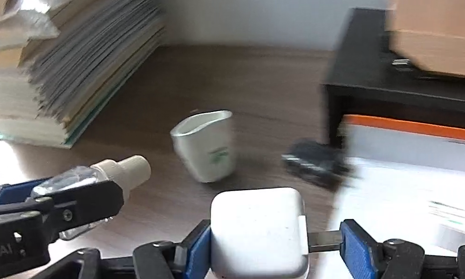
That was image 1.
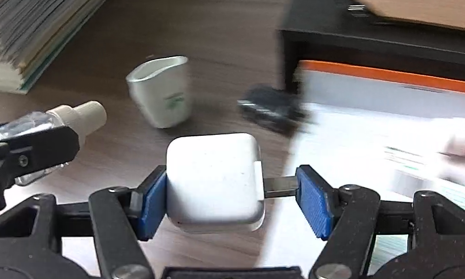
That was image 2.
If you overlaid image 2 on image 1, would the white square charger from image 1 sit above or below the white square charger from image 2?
Below.
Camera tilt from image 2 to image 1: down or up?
Up.
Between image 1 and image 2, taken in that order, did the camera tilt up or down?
Down.
